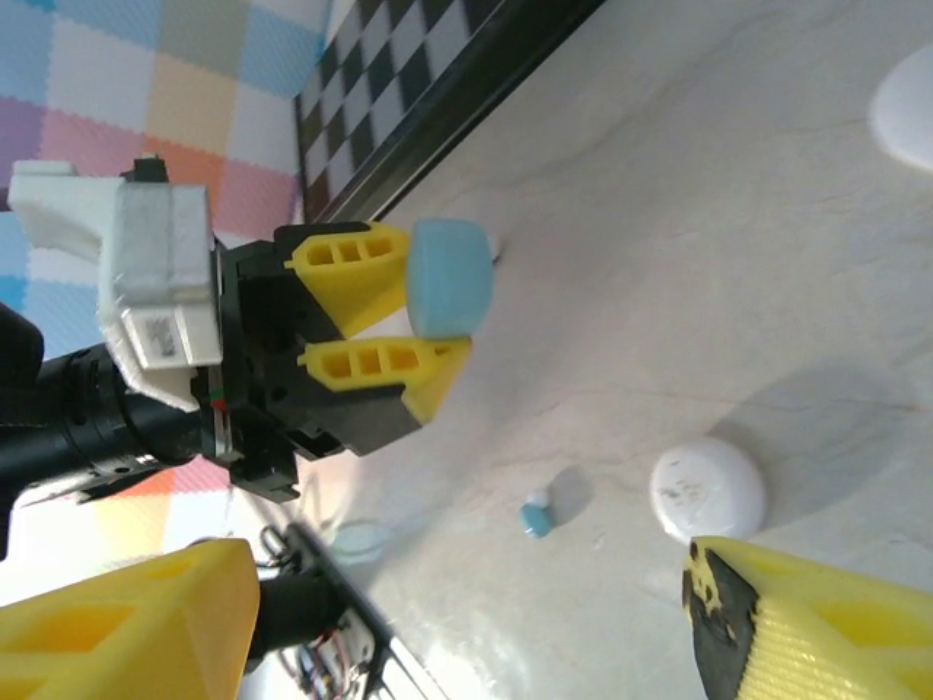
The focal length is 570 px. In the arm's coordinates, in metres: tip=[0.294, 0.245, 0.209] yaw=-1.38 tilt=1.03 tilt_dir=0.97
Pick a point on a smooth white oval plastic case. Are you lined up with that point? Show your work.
Smooth white oval plastic case: at (707, 487)
Where the gripper would land if it went straight down: (859, 504)
Gap right in the image ≈ -0.050 m
Gap up in the image ≈ 0.007 m
Image right, in the arm's axes = (cos(yaw), sin(yaw)) = (cos(-1.38), sin(-1.38)) = (0.190, -0.982)
Image up, in the arm's axes = (-sin(yaw), cos(yaw)) = (0.982, 0.190)
Move = gap right × image right + gap up × image up = -0.050 × (0.190, -0.982) + 0.007 × (0.982, 0.190) = (-0.003, 0.050) m
Goal = tip + move = (0.294, 0.245) + (-0.003, 0.050) = (0.291, 0.295) m
Distance to move = √((-0.003)² + 0.050²) = 0.050 m
Lined up (within 0.02 m)? 0.050 ≥ 0.02, so no
